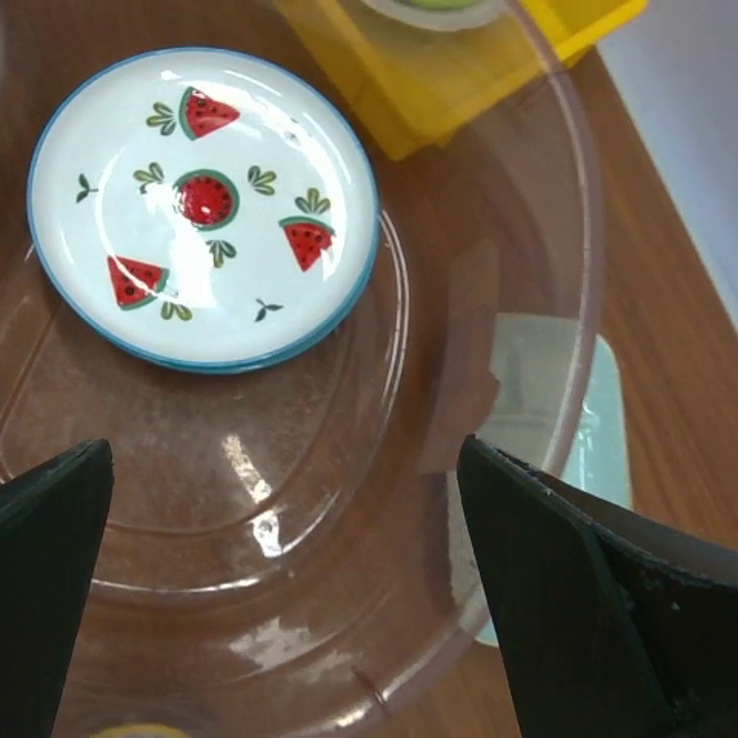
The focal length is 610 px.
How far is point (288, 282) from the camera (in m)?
0.37
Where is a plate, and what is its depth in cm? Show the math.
Position in the image: (203, 203)
Edge pixels: (28, 210), (377, 210)
Span in the image = 377 - 28 = 349 px
Real span ~ 20.8 cm
Distance from the camera = focal length * real span / span in the image = 610 * 20.8 / 349 = 36.4 cm
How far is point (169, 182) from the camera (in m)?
0.37
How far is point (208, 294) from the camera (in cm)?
35.8
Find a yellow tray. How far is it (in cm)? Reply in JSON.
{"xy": [377, 57], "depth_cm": 37.2}
